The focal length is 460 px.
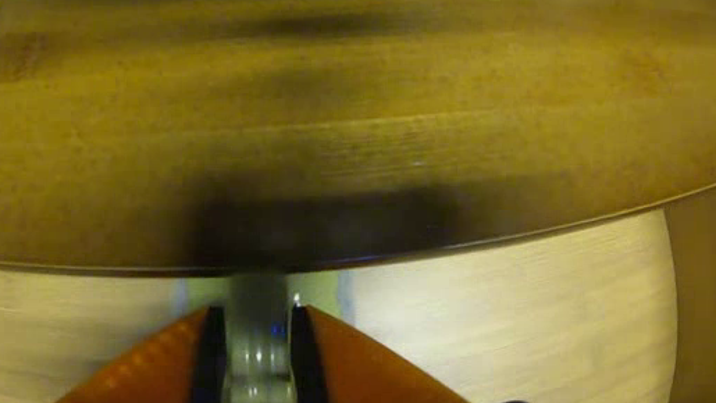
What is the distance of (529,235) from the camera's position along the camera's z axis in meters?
0.094

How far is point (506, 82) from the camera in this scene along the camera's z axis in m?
0.105

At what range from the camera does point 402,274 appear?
0.331ft

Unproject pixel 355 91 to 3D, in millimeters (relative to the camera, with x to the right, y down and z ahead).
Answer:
(0, -28, 98)

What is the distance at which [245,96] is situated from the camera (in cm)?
9.4

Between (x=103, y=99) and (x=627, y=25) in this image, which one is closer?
(x=103, y=99)

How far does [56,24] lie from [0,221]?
0.063 m

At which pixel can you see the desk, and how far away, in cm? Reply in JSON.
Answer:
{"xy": [332, 68], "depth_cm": 9.9}

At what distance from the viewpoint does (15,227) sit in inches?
3.07

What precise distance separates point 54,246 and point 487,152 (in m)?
0.096

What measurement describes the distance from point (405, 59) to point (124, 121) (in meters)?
0.067

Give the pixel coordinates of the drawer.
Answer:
(499, 318)

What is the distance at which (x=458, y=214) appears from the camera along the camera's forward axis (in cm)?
9.4

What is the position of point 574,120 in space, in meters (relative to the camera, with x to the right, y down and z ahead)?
(0.056, -0.020, 0.104)

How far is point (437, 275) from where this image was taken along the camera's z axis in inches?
4.04

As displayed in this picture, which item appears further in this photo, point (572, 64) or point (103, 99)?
point (572, 64)

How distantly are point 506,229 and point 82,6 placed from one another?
125mm

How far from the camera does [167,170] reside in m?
0.087
